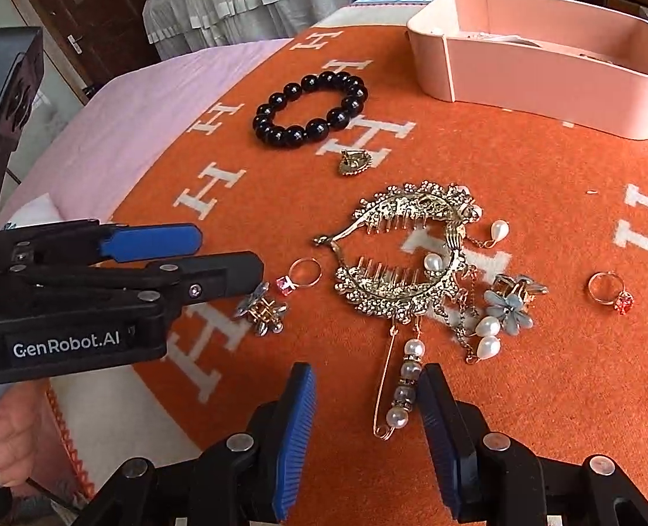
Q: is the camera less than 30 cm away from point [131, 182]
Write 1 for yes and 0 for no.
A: 0
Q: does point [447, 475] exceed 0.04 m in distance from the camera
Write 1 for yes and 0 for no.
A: 1
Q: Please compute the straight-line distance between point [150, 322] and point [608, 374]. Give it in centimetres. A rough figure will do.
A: 16 cm
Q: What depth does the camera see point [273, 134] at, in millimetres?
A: 231 mm
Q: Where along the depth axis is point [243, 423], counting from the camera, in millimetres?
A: 139 mm
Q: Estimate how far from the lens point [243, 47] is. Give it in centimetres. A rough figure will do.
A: 83 cm
